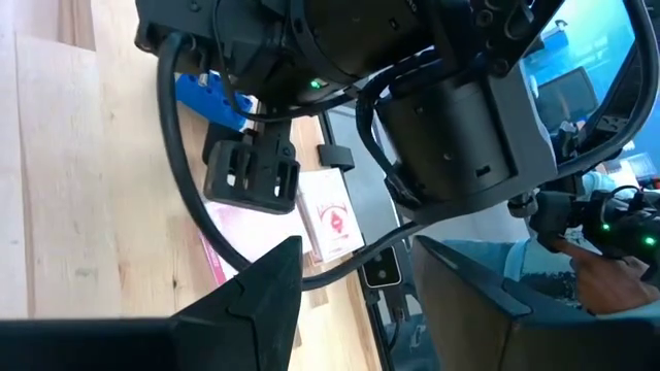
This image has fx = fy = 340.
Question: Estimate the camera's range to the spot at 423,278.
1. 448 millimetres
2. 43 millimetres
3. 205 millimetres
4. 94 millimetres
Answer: 4. 94 millimetres

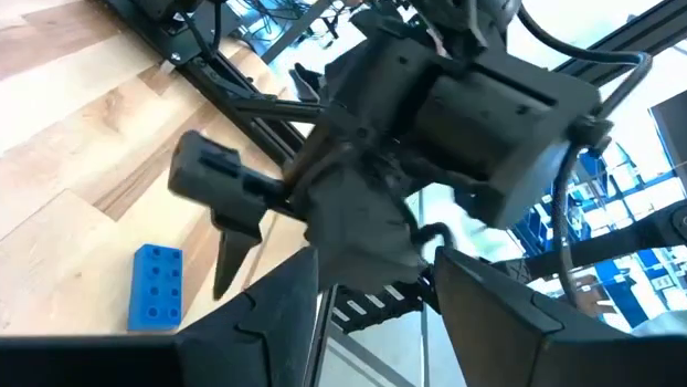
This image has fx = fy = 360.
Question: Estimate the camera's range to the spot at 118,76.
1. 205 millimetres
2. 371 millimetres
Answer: 2. 371 millimetres

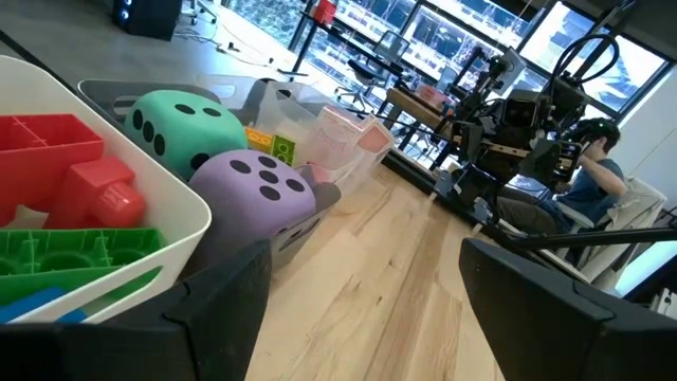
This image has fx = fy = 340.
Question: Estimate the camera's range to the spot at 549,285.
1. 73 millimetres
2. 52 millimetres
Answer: 1. 73 millimetres

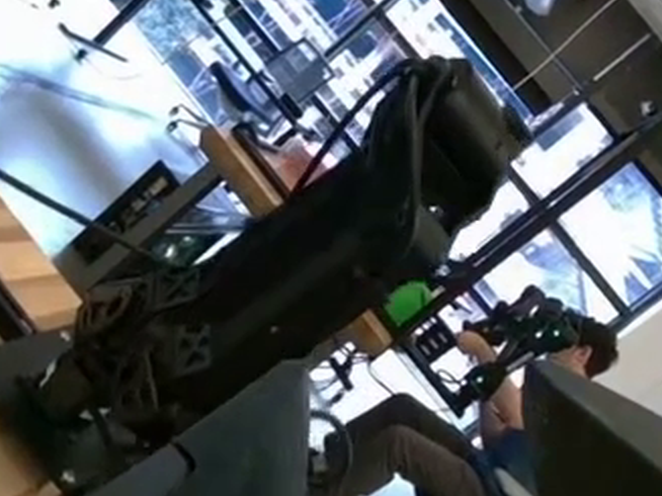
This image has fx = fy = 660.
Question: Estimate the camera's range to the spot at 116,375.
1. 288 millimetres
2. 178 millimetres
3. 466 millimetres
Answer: 3. 466 millimetres

